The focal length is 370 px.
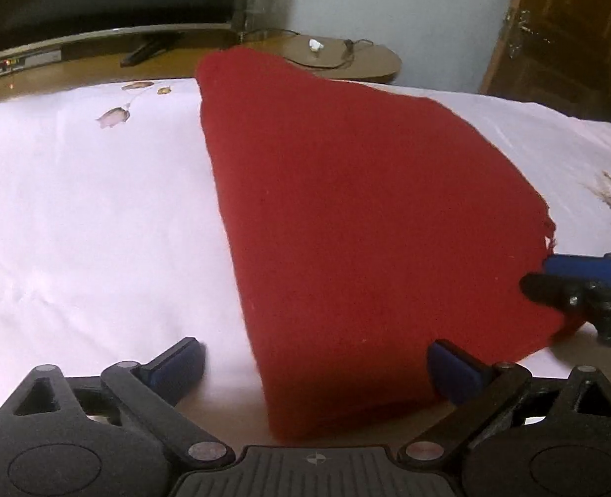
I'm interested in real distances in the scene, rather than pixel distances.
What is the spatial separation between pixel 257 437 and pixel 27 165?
255 millimetres

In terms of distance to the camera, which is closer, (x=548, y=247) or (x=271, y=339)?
(x=271, y=339)

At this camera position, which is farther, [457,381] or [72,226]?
[72,226]

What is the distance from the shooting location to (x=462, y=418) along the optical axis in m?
0.070

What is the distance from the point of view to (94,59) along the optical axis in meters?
0.649

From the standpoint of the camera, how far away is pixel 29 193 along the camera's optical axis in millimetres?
203

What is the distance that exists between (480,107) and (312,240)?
430mm

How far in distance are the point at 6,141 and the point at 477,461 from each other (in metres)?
0.377

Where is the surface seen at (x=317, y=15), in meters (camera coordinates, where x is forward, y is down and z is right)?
(0.981, -0.705, 0.029)

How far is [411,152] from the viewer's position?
0.213 m

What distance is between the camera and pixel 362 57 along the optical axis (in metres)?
0.889

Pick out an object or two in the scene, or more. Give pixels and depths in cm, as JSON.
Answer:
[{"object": "low wooden console", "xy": [340, 57], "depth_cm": 85.1}, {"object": "red knitted cloth", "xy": [366, 220], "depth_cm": 17.5}, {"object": "wooden door", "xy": [579, 1], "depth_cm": 88.6}, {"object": "white flowered bed sheet", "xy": [69, 220], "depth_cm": 19.2}]

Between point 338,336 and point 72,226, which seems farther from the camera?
point 72,226

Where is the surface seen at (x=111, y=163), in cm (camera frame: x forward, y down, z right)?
(23.3, -5.9, -13.6)

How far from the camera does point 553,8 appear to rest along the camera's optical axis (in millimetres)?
917

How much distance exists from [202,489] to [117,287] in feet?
0.453

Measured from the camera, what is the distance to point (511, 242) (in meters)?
0.196

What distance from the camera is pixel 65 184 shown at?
21.4cm
